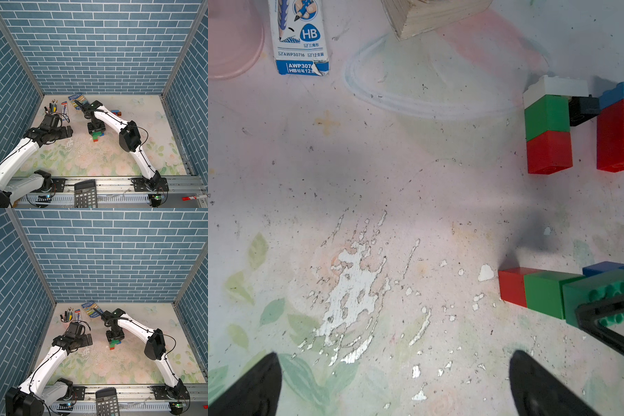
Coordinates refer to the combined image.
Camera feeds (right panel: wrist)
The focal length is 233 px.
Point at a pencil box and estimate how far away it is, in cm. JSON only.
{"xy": [300, 36], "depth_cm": 22.0}
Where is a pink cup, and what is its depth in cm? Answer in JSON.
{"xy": [214, 43], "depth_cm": 18.1}
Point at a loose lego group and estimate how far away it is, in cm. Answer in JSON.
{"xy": [548, 134], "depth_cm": 26.4}
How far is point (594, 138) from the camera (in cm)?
32.0
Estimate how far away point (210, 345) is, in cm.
20.2
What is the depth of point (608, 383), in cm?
30.3
